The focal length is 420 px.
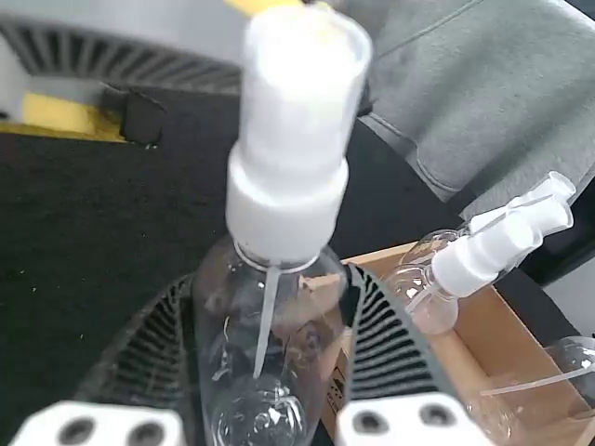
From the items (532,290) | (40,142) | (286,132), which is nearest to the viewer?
(286,132)

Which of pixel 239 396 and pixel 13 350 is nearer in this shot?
pixel 239 396

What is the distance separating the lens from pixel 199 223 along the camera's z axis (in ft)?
0.965

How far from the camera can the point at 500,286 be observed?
0.393m

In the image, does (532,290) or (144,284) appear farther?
(532,290)

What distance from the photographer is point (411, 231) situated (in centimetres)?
39.0

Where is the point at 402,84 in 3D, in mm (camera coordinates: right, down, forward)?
(164, -201, 635)

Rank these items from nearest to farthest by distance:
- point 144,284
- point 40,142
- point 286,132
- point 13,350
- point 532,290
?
point 286,132
point 13,350
point 144,284
point 40,142
point 532,290

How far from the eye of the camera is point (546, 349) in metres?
0.273

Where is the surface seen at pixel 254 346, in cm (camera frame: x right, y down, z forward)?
(-1.0, 3.3, 11.0)

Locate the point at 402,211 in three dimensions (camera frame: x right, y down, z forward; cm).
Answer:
(10.5, -0.6, 40.5)

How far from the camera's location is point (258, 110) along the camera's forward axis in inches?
2.79

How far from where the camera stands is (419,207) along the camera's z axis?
0.422 m

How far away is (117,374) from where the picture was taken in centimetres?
8.6

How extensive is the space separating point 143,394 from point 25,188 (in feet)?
0.731

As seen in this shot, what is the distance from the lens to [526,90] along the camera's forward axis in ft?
1.790

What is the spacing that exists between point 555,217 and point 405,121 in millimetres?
483

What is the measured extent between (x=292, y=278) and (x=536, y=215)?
154mm

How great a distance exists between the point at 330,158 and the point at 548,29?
574 millimetres

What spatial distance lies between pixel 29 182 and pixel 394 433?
0.267 meters

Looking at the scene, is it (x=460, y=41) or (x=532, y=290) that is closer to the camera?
(x=532, y=290)

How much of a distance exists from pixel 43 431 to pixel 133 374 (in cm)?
2.0

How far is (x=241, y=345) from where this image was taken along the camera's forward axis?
0.111 meters
